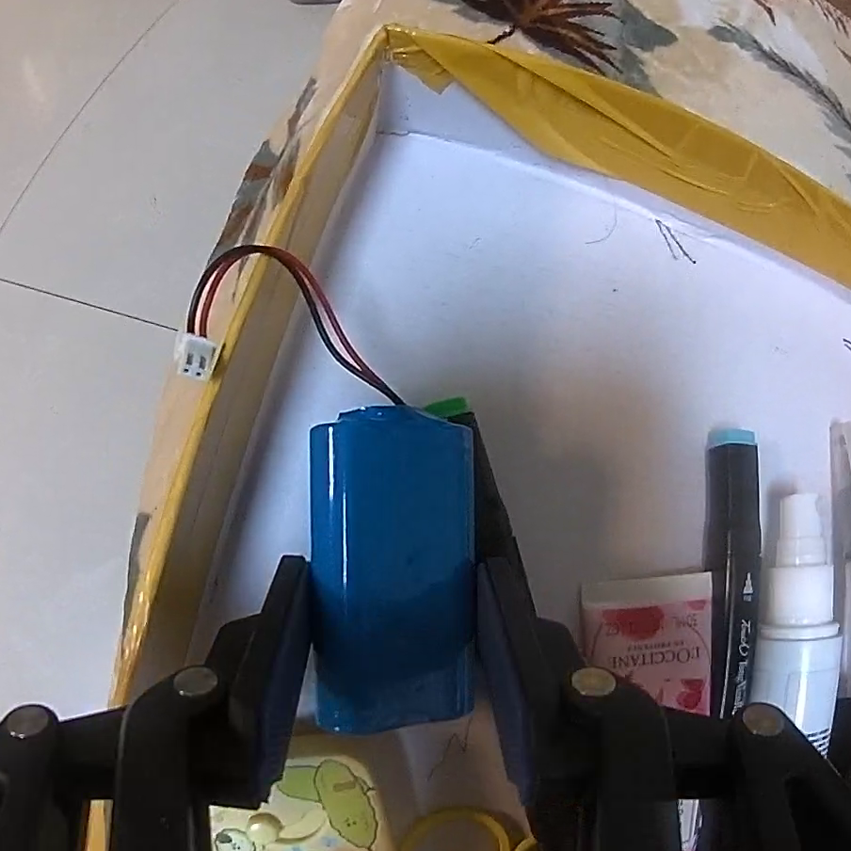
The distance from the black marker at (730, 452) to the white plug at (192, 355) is 14.1 centimetres.
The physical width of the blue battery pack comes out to 3.3 centimetres.
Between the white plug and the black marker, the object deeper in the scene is the black marker.
